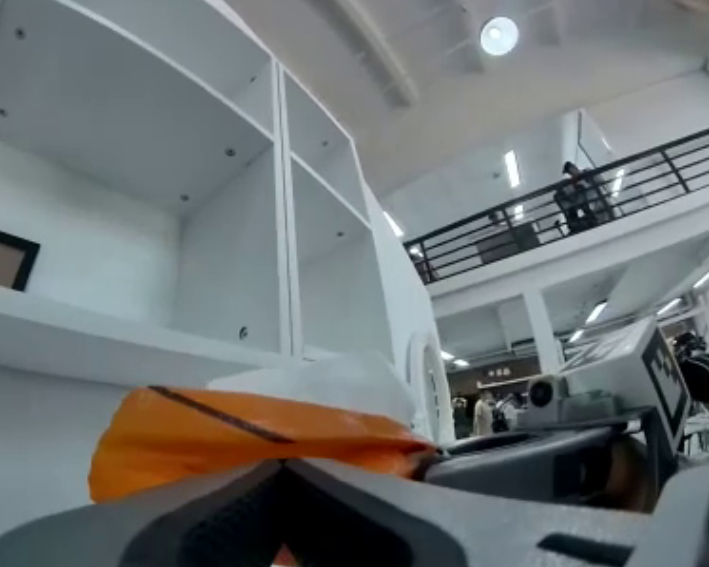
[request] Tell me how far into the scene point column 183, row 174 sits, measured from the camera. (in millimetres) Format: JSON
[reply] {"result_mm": 386}
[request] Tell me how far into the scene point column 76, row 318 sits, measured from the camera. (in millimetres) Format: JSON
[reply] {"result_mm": 110}
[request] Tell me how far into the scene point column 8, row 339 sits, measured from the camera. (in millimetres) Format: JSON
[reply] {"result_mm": 103}
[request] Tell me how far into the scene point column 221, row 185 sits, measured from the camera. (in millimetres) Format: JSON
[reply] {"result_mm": 428}
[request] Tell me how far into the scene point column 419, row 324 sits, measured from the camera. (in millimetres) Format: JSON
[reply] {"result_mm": 1744}
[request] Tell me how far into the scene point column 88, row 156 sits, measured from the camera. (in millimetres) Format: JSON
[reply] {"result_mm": 296}
